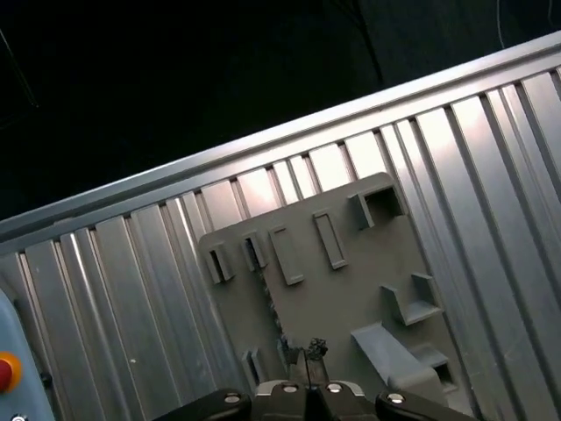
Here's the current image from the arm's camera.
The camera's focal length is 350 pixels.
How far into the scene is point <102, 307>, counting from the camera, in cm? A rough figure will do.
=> Depth: 36 cm.
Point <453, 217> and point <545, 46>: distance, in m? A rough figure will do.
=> Just about 0.21 m.
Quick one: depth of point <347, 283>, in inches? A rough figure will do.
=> Point <347, 283> sits about 14 in away.
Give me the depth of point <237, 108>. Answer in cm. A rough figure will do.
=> I'd estimate 117 cm.
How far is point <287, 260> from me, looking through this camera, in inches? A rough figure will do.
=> About 13 in from the camera.
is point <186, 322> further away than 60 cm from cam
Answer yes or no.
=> no
